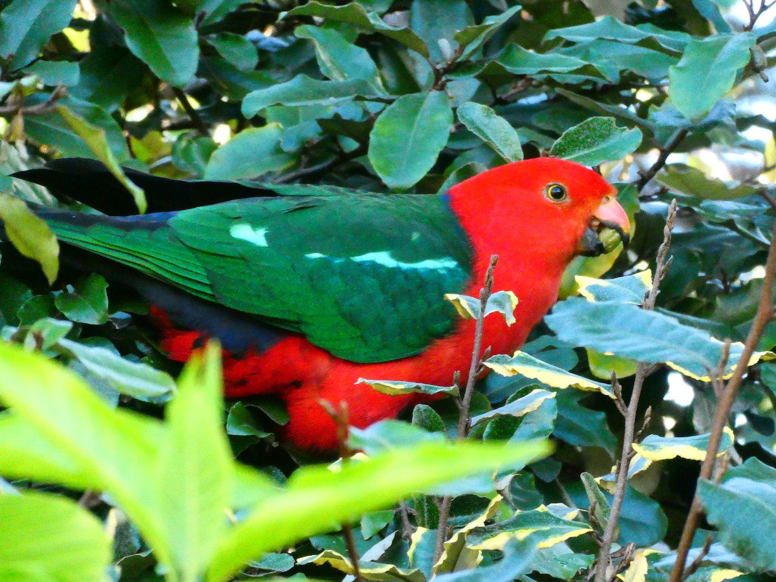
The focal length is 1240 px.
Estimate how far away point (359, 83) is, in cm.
60.2
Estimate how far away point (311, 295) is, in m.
0.57
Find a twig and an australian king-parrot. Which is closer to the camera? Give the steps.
Twig: pixel (466, 399), depth ≈ 42.5 cm
Australian king-parrot: pixel (333, 274), depth ≈ 57.4 cm
Comparison: 42.5 < 57.4
Closer to the camera: twig
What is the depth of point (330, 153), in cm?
66.6
